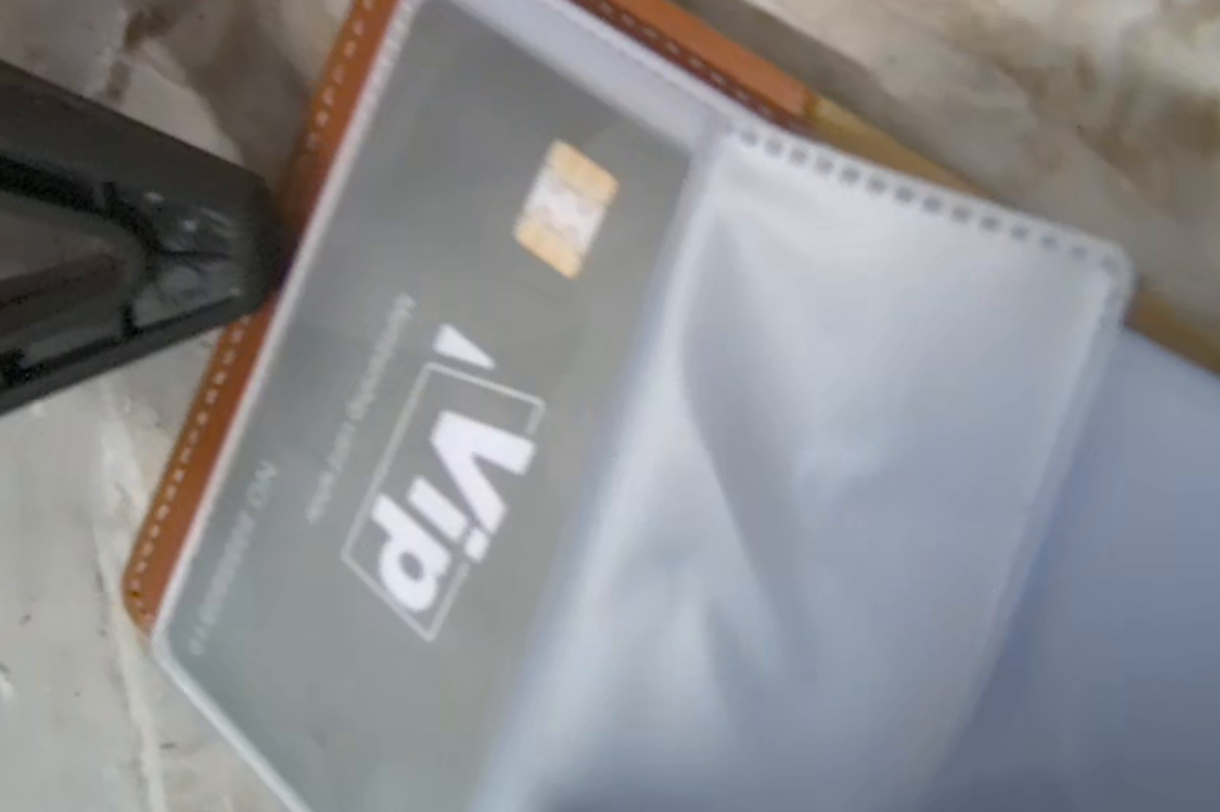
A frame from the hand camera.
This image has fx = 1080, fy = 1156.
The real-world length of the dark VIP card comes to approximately 3 in.
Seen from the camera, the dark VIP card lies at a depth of 5 in.
